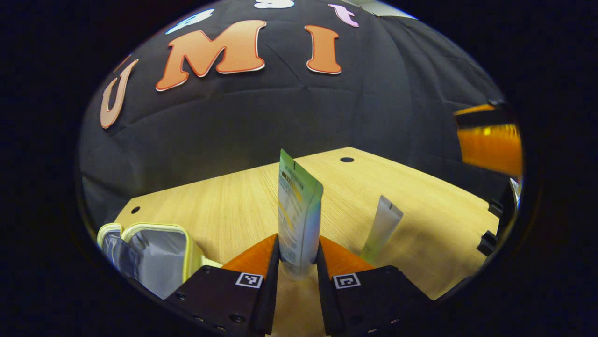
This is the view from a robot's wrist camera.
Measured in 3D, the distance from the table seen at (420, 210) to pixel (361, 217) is 15.7 cm.
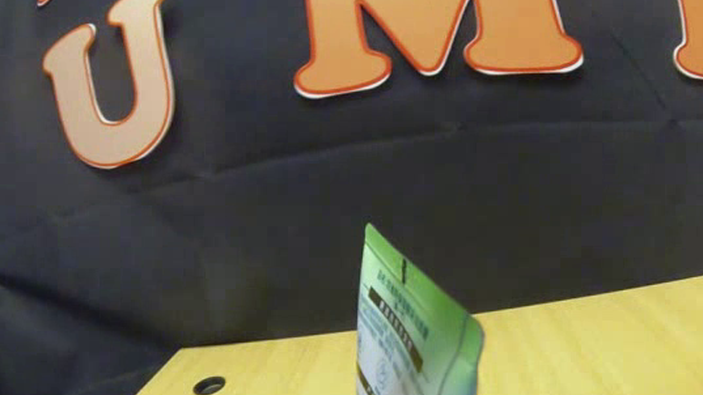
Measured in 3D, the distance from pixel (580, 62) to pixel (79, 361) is 107.3 cm.
